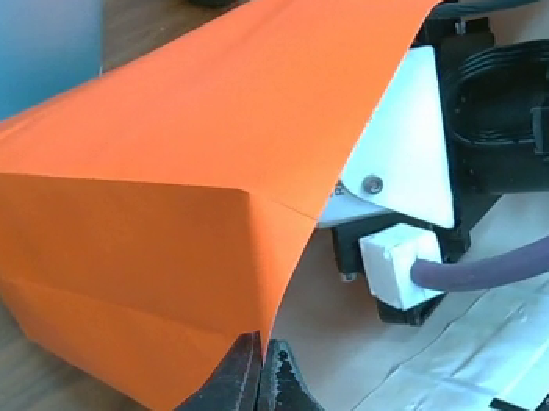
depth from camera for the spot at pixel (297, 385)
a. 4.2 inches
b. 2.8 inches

a

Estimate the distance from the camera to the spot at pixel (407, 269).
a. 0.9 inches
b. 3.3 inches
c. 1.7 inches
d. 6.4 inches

d

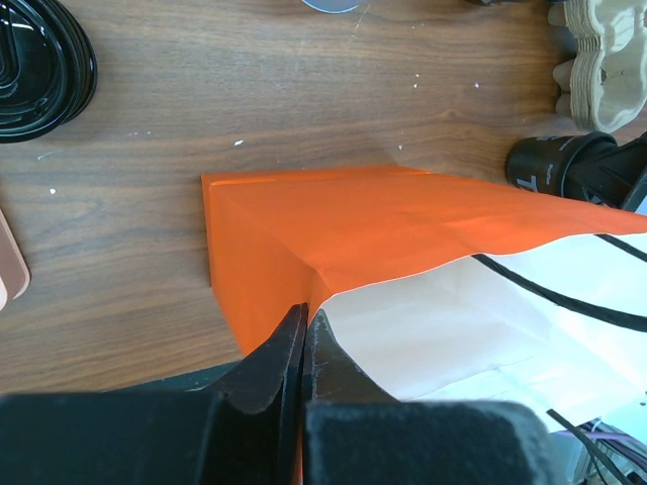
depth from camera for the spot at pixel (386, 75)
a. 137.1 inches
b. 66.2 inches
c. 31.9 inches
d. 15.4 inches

d

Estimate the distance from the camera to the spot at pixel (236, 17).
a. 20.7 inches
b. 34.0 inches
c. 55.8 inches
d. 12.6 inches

d

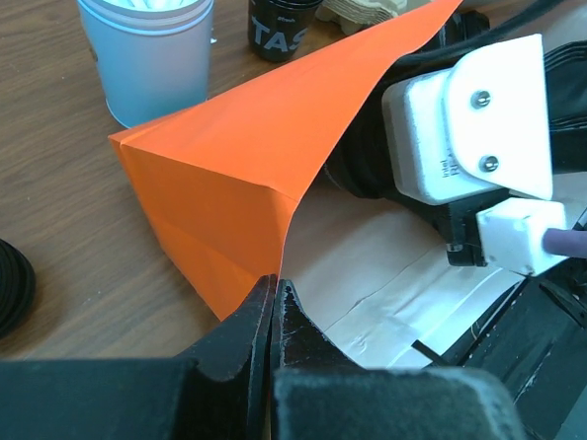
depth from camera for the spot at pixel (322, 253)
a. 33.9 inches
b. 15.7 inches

b

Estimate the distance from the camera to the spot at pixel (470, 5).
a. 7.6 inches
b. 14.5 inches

a

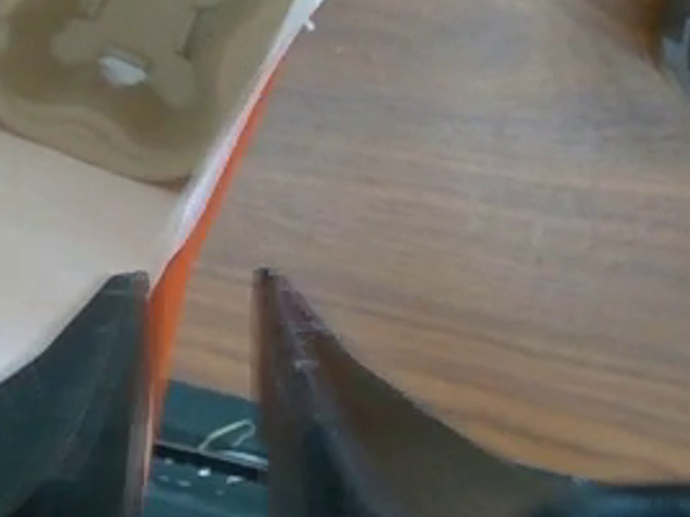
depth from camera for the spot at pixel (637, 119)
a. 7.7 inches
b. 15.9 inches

b

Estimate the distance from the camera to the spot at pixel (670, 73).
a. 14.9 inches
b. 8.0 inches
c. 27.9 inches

a

